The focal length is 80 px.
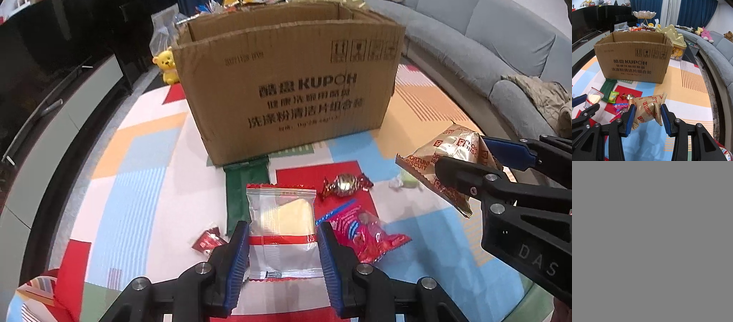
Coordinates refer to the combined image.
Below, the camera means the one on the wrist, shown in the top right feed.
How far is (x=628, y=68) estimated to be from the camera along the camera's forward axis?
22.9 cm

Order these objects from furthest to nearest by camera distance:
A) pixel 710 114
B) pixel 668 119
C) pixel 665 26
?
pixel 665 26
pixel 710 114
pixel 668 119

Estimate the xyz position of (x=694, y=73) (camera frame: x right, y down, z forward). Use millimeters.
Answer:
(225, -41, 364)

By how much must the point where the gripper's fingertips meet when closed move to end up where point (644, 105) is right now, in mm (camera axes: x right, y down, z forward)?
(-4, -9, -21)

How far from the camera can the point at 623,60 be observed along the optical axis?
0.678 feet

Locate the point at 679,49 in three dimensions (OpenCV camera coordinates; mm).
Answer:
(146, -166, 368)

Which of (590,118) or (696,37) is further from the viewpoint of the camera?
(696,37)

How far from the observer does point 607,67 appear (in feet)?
0.737

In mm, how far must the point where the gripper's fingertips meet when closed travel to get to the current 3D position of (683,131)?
81

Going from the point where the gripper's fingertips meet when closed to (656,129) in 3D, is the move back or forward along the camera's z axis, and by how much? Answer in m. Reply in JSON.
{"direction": "forward", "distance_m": 0.045}

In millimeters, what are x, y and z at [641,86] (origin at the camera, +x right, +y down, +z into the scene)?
(-41, 20, 266)

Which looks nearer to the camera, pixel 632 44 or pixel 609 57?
pixel 632 44

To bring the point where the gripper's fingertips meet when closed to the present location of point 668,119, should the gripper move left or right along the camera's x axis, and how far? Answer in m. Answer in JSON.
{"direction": "right", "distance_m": 0.025}

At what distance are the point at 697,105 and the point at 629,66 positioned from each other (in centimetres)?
27.2

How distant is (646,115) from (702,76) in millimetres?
1225

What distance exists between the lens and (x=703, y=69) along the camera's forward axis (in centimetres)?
115.4

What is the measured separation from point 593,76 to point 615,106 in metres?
0.208

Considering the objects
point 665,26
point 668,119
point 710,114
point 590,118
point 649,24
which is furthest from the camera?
point 665,26

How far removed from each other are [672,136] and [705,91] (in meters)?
0.316

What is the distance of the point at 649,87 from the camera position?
0.873 ft

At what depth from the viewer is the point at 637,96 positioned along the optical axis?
0.766 ft

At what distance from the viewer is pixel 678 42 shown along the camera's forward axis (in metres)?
0.348

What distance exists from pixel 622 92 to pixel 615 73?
0.075m

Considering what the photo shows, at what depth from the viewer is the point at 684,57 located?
0.472m

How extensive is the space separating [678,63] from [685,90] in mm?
189

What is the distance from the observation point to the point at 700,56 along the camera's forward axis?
1.479 m

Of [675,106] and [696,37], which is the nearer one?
[675,106]
